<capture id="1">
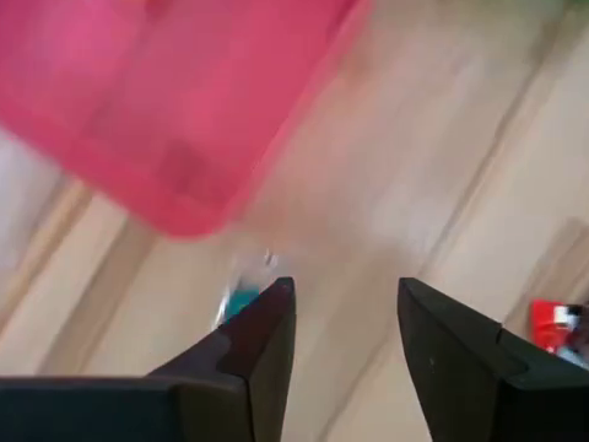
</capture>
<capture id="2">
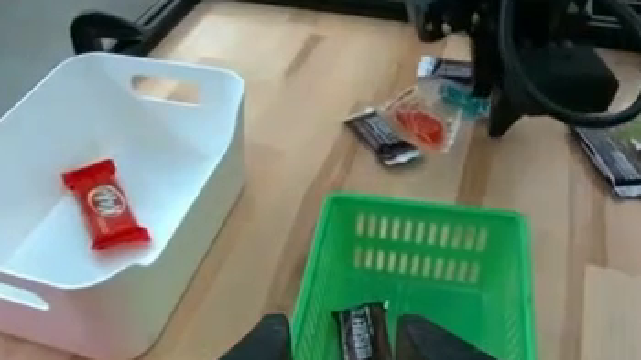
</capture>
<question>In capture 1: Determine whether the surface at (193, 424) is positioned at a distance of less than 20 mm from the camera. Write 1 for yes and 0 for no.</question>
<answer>0</answer>
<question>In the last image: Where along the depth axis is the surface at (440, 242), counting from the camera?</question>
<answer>Close to 349 mm.</answer>
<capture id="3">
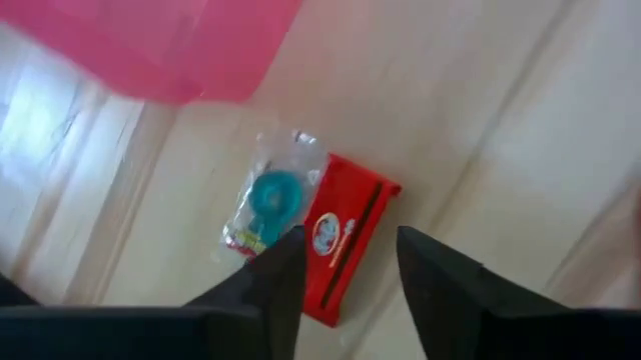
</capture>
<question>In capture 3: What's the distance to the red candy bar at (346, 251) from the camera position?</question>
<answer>152 mm from the camera.</answer>
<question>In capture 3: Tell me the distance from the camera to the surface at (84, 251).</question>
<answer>It's about 197 mm away.</answer>
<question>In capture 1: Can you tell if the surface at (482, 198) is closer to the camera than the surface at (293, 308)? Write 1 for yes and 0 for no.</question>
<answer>0</answer>
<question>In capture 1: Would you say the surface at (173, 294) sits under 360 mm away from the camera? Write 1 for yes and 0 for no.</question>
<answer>1</answer>
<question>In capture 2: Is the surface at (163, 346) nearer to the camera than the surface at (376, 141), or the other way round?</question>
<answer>The surface at (163, 346) is nearer the lens.</answer>
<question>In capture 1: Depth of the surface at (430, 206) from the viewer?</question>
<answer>I'd estimate 228 mm.</answer>
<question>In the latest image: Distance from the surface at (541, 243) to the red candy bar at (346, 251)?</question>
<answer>Straight line: 86 mm.</answer>
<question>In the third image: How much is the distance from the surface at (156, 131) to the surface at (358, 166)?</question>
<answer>Close to 114 mm.</answer>
